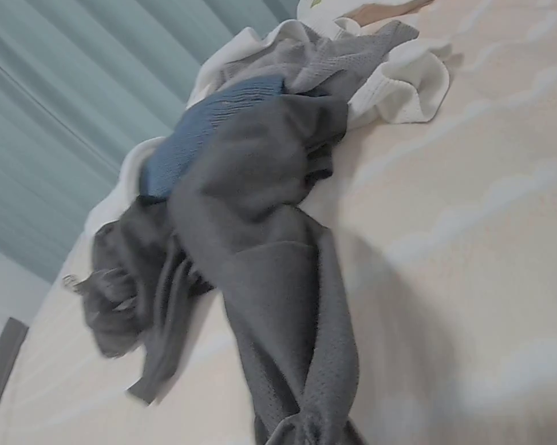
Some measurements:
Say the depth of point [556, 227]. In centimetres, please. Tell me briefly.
Maybe 9.4 cm.

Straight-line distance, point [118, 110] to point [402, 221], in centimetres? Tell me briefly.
My estimate is 171.3 cm.

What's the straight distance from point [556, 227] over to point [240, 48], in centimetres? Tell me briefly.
It's about 32.1 cm.

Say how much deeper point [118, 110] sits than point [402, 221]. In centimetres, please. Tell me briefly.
131.2 cm farther.

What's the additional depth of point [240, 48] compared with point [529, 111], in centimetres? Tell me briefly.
16.1 cm behind.

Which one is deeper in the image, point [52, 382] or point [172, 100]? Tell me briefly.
That would be point [172, 100].

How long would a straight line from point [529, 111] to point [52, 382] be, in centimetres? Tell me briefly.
Roughly 73.7 cm in a straight line.

